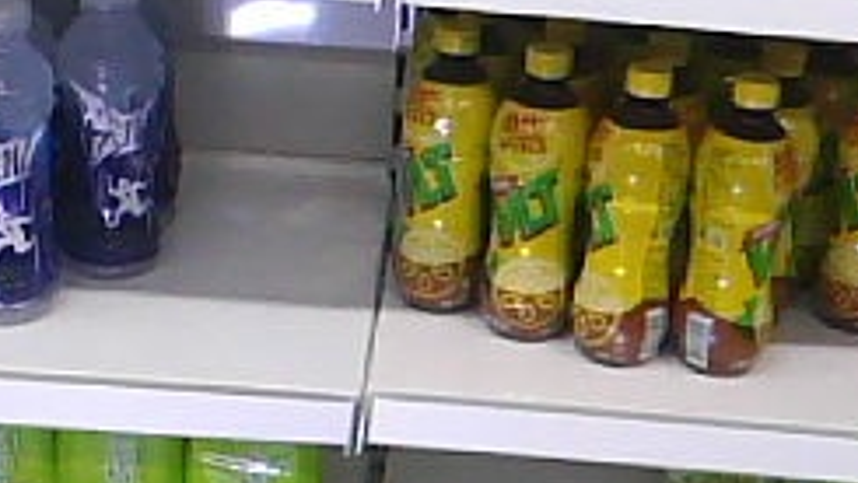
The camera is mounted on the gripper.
The yellow label at (x=740, y=176) is roughly 2.2 in across.
In this image, the depth of the yellow label at (x=740, y=176) is roughly 43.2 in.
